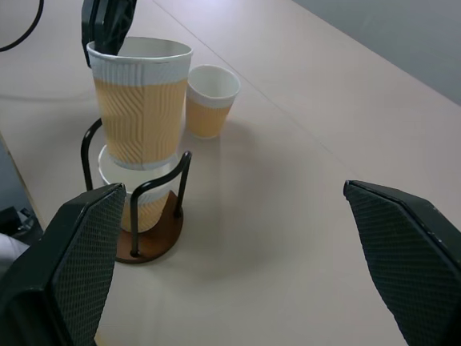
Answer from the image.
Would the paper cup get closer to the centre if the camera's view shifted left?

yes

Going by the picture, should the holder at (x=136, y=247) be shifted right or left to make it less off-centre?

right

